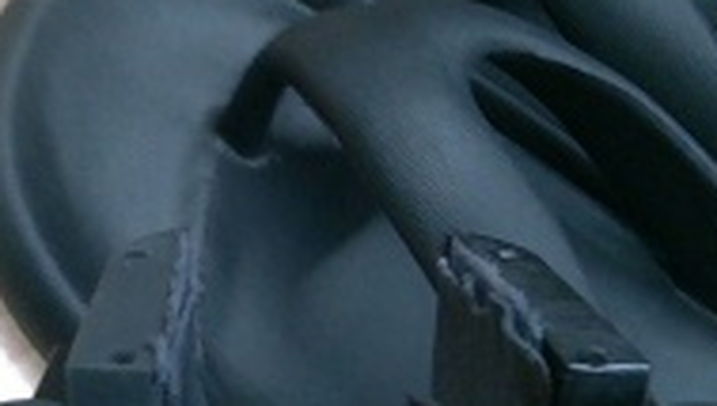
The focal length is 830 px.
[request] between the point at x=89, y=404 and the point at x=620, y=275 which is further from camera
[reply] The point at x=620, y=275.
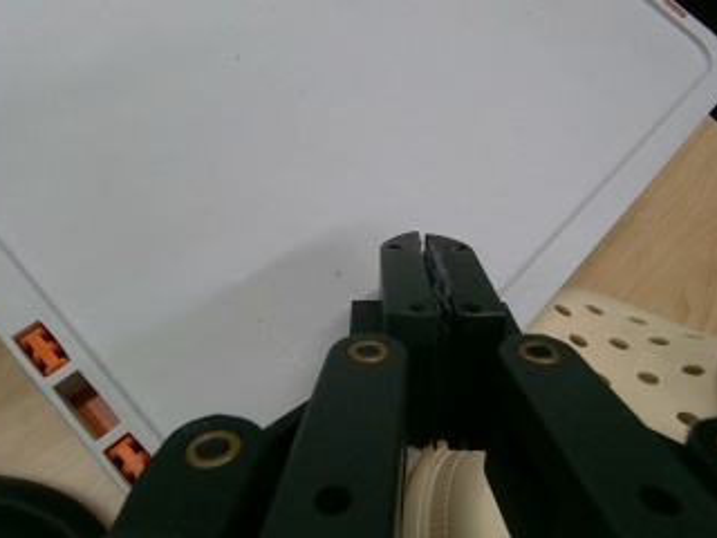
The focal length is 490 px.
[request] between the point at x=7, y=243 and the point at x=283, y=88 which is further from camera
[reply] The point at x=283, y=88.
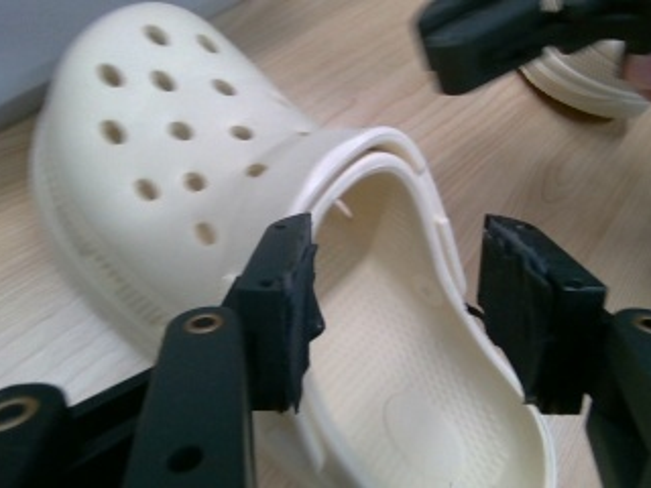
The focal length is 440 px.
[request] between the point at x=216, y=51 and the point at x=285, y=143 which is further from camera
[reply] The point at x=216, y=51.
